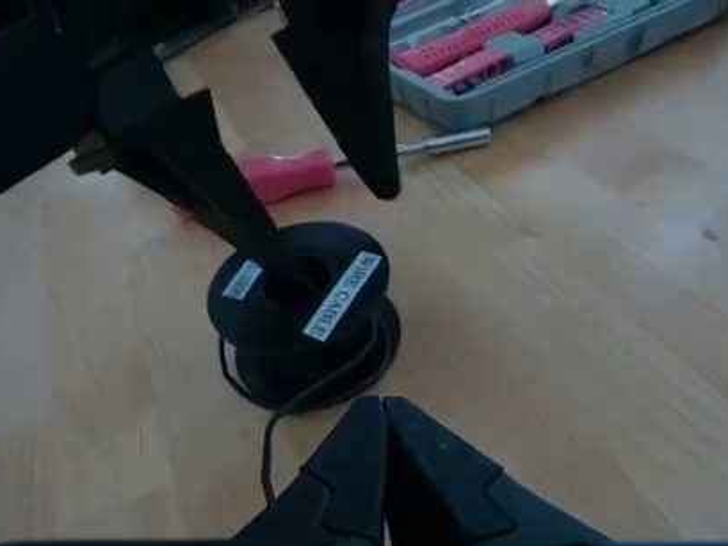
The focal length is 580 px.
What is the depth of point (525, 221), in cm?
25.5
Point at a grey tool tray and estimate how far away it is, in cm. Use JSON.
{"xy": [513, 95], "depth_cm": 29.7}
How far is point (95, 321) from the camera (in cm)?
27.3
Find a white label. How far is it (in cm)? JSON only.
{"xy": [340, 299], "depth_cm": 19.9}
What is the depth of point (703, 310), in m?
0.203
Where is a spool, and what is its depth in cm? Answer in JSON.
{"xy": [299, 329], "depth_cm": 19.3}
